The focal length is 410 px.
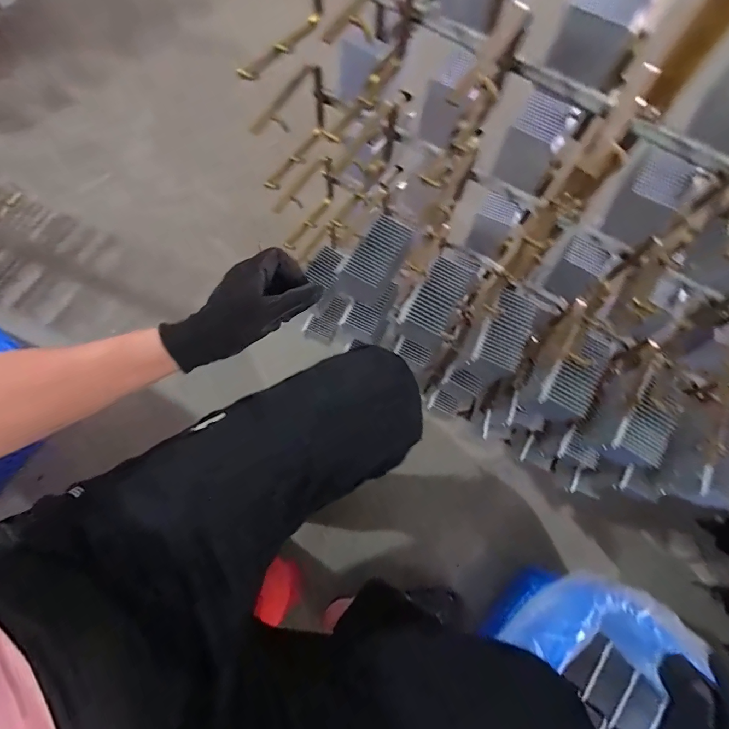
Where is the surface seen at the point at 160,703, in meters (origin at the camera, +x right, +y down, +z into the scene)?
(-0.189, 0.314, 0.390)

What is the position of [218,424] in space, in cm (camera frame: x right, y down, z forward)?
(-14.7, 6.1, 41.5)

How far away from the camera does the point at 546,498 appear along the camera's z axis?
32.16 inches

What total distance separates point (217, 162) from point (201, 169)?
0.048 metres

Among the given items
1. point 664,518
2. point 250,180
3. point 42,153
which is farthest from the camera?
point 42,153

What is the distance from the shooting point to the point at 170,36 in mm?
1196

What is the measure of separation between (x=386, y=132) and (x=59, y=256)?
952 mm

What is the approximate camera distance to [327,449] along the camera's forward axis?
0.417 m

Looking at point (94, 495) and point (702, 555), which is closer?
point (94, 495)

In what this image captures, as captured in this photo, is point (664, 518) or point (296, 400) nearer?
point (296, 400)

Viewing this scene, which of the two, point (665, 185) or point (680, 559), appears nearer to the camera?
point (665, 185)

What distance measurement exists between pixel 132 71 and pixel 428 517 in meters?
1.505

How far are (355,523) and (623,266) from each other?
66.3 cm

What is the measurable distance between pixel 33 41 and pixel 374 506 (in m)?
1.679

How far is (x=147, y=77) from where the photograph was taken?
1196 mm

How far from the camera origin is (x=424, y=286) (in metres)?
0.478

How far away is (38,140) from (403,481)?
136.6 centimetres

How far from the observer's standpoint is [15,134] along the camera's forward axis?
3.782 feet

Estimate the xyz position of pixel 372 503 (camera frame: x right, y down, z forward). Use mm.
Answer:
(17, 288, 850)

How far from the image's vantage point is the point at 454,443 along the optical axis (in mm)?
885

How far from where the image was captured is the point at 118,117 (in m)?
1.168

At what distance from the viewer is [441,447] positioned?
2.904ft

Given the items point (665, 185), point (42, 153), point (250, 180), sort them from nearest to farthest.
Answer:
point (665, 185) → point (250, 180) → point (42, 153)
